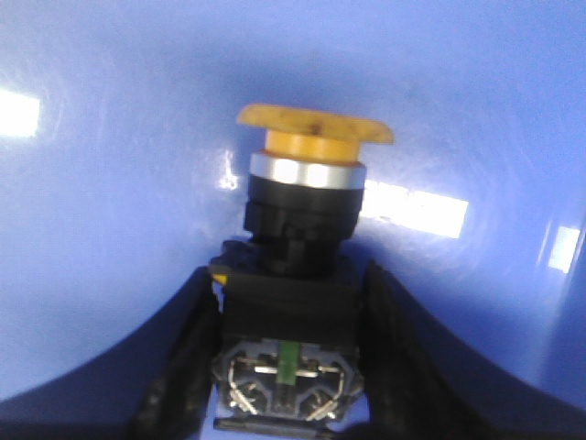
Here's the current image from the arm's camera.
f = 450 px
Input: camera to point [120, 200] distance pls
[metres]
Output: 0.139 metres
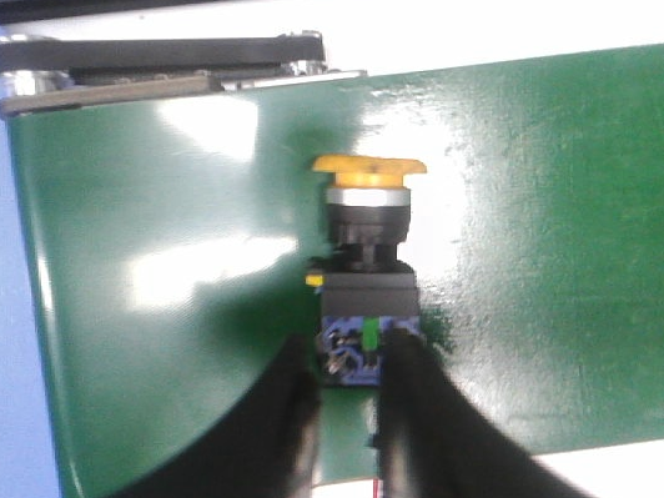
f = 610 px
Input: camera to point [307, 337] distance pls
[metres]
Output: 0.227 metres
